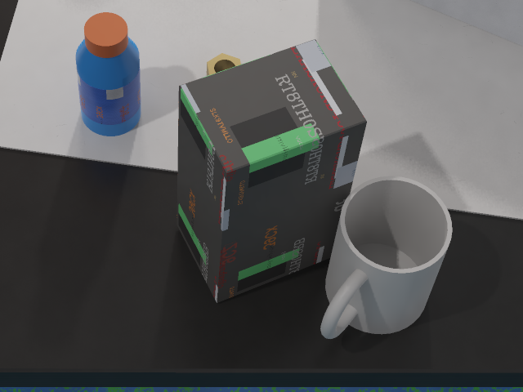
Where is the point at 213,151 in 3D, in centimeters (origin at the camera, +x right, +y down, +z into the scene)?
(-2.8, -2.6, 73.2)

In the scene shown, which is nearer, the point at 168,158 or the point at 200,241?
the point at 200,241

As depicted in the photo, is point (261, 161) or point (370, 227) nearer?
point (261, 161)

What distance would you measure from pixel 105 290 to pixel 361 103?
25.0cm

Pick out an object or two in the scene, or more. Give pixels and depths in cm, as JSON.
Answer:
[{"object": "box", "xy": [265, 167], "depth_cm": 73.7}]

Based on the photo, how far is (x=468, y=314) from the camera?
87.3 centimetres

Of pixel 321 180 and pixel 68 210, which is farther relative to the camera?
pixel 68 210

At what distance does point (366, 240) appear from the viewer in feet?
2.92

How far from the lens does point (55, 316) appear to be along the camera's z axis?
852 mm

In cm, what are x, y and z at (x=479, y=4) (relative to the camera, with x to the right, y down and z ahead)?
(17.2, -15.1, 98.8)

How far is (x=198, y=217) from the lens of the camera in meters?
0.82

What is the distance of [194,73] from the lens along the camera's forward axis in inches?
38.05

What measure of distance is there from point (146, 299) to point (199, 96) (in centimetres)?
17.9

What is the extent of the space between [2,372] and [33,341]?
2.9cm

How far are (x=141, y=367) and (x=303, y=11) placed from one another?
0.33m

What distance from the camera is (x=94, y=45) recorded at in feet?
2.80

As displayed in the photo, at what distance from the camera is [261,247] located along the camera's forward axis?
82.4 centimetres

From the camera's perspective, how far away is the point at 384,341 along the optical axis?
858 millimetres
